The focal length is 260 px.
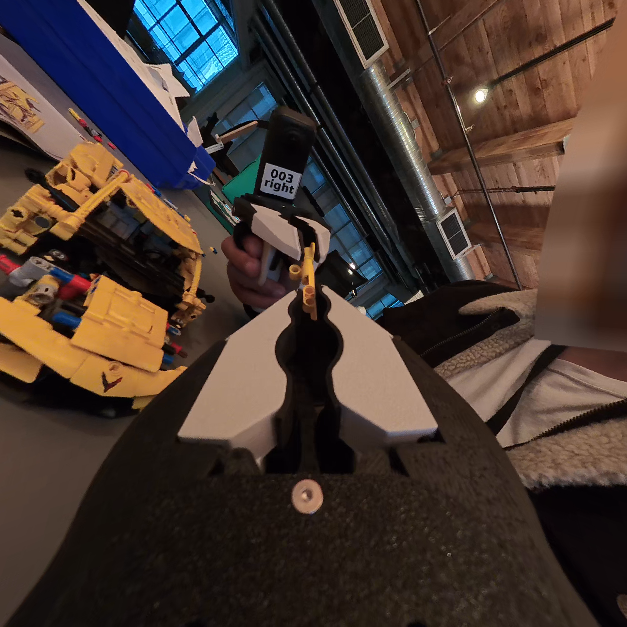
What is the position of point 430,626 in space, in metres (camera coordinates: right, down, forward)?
(0.016, 0.044, 0.037)

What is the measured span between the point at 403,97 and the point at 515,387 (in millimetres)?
4652

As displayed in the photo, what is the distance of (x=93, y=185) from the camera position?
0.646 feet

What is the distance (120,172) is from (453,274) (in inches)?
190.61

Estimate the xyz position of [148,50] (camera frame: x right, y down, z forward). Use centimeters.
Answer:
(-306.3, -487.0, 487.1)

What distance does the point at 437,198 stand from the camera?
3.665 meters

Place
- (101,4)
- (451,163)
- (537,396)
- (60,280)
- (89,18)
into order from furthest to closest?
(451,163), (101,4), (89,18), (537,396), (60,280)

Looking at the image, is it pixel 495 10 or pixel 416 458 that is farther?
pixel 495 10

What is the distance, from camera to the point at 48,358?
0.347ft

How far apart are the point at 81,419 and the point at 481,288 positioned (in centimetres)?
47.4

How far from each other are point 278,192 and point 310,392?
10.62 inches

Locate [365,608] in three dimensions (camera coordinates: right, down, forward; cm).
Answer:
(0.8, 4.2, 3.8)

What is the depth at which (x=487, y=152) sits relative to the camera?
9.678ft

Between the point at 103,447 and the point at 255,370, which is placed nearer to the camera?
the point at 255,370

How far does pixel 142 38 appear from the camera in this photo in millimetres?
4773

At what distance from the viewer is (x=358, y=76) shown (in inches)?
121.53

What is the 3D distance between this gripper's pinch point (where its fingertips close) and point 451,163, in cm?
424.1

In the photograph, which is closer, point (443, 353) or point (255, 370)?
point (255, 370)

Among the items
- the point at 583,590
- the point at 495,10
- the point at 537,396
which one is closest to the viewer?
the point at 583,590

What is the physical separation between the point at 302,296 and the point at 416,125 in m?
4.733

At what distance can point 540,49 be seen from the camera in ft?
7.272

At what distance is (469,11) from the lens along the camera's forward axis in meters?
2.132

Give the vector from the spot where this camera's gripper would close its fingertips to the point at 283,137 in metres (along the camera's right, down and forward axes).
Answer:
(-0.029, -0.153, 0.098)

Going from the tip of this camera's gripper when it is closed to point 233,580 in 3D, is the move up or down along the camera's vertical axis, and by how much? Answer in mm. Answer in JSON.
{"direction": "down", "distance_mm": 55}

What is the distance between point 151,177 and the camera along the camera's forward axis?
0.454 metres

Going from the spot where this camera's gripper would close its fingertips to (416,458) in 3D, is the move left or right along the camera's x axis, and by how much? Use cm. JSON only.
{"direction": "right", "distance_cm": 2.3}

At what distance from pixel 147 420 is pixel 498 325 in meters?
0.372
